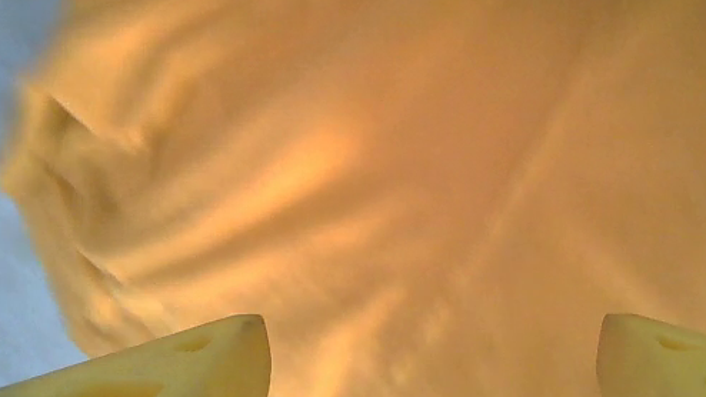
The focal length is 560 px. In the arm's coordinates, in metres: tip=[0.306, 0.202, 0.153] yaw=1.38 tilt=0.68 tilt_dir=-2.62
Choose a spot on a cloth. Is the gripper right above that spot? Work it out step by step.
Cloth: pixel (412, 82)
Spot straight below the gripper: (598, 235)
Gap right in the picture ≈ -0.081 m
Gap up in the picture ≈ 0.064 m
Picture right, in the arm's axes = (cos(yaw), sin(yaw)) = (cos(1.38), sin(1.38)) = (0.190, 0.982)
Picture up, in the arm's axes = (-sin(yaw), cos(yaw)) = (-0.982, 0.190)
Move = gap right × picture right + gap up × picture up = -0.081 × (0.190, 0.982) + 0.064 × (-0.982, 0.190) = (-0.078, -0.067) m
Target = tip + move = (0.306, 0.202) + (-0.078, -0.067) = (0.228, 0.135) m
Distance to move = √((-0.078)² + (-0.067)²) = 0.103 m
Lined up (within 0.02 m)? 0.103 ≥ 0.02, so no
